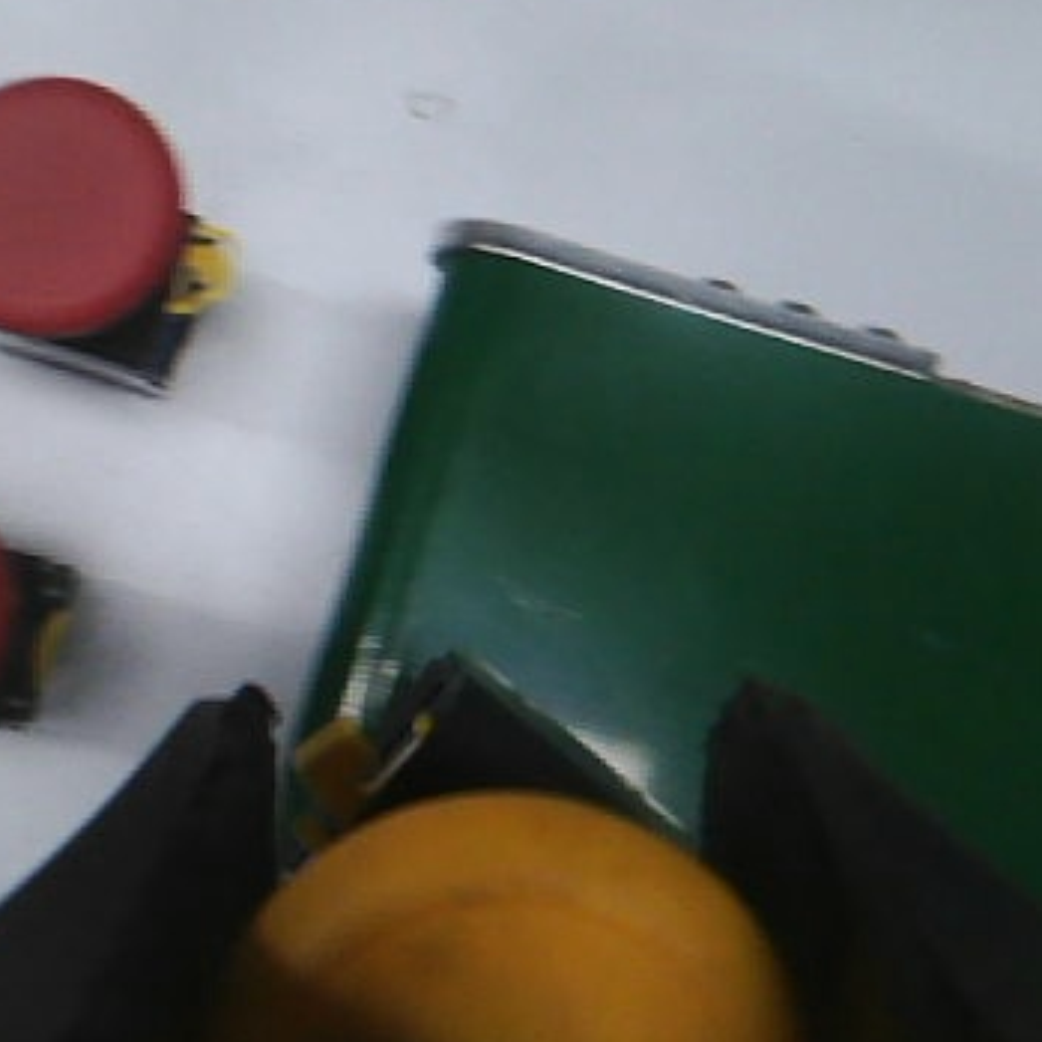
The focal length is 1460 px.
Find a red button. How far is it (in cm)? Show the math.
Position in the image: (52, 216)
Endpoints: (49, 79), (49, 335)
Span in the image = 335 - 79 = 256 px
True span ≈ 3.7 cm
Distance = focal length · true span / span in the image = 1460 · 3.7 / 256 = 21.1 cm
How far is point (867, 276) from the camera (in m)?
0.308
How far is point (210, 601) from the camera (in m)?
0.278
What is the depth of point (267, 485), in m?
0.283
